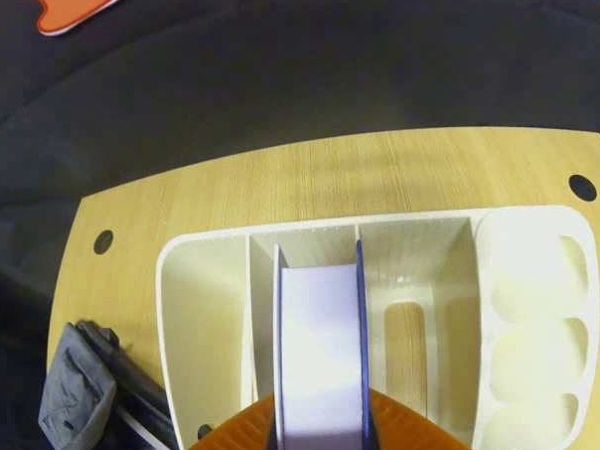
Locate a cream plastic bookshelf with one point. (211, 336)
